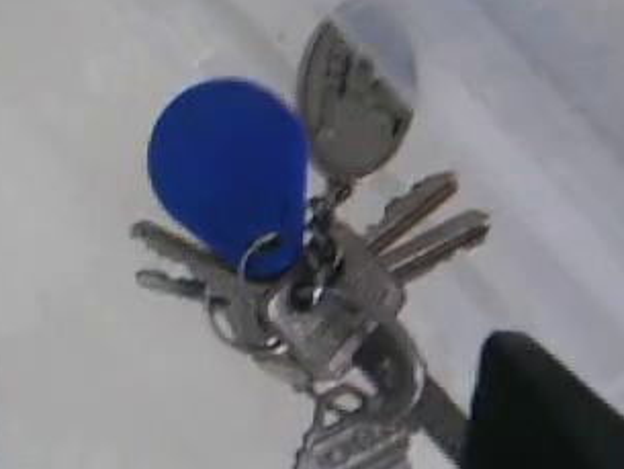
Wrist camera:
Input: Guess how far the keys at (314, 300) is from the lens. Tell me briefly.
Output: Depth: 19.7 centimeters.
